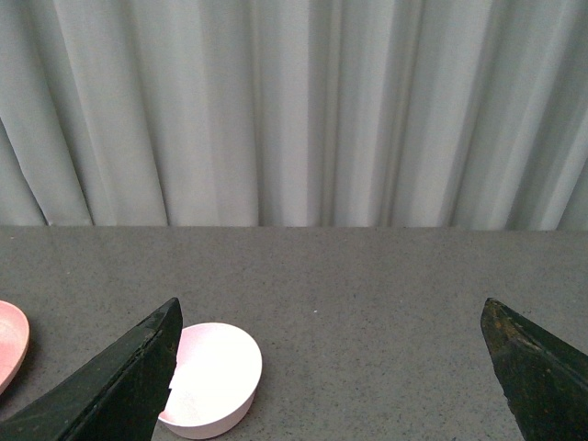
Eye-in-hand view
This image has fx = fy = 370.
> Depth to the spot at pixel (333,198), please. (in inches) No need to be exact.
The camera is 29 in from the spot at pixel (333,198).
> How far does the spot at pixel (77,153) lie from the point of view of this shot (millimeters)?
It's about 644 mm away.
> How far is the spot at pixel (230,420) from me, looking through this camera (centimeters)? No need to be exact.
That's 35 cm.
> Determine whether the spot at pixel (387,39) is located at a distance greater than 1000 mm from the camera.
No.
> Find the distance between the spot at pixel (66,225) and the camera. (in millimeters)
It's roughly 708 mm from the lens.
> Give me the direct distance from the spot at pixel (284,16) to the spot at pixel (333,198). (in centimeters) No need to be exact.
Estimated: 33 cm.
